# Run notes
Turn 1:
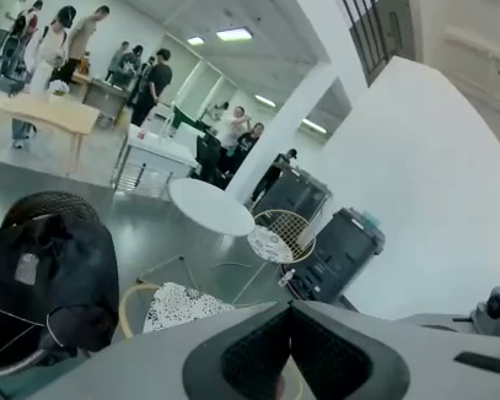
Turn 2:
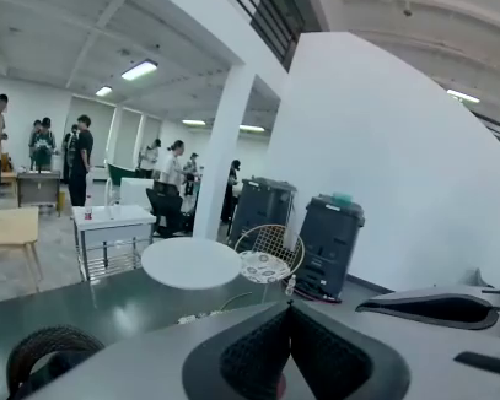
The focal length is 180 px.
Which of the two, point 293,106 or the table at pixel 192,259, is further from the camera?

Point 293,106.

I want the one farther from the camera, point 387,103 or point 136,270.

Point 387,103.

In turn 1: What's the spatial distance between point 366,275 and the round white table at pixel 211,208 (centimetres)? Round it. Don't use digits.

Two hundred thirty-eight centimetres.

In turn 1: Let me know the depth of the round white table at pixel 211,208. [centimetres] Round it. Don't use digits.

Ninety-eight centimetres.

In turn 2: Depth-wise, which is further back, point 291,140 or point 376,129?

Point 291,140.

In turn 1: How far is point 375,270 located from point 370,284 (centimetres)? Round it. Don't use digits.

Twenty-one centimetres.

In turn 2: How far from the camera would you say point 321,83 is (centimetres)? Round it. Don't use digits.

Two hundred sixty-four centimetres.

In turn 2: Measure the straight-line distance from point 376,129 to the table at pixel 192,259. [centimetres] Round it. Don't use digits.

Two hundred seventy-seven centimetres.

